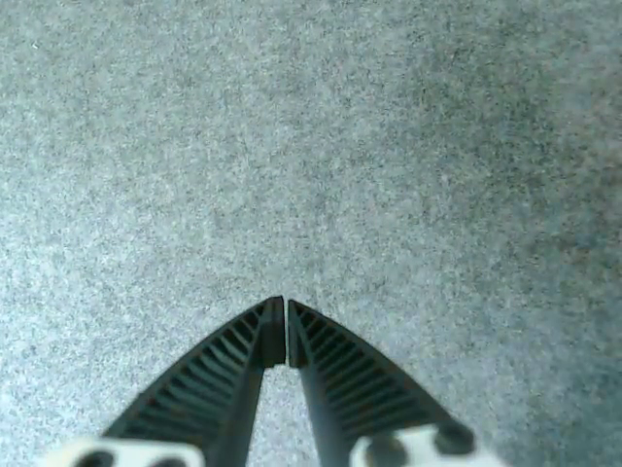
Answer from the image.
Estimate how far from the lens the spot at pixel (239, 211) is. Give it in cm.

29.4 centimeters

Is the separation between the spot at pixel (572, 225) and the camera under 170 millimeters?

no

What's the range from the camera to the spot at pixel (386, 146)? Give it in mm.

273 millimeters

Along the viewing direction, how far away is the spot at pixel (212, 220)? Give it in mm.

298 millimeters

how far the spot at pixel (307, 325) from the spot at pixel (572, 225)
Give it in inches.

7.9 inches

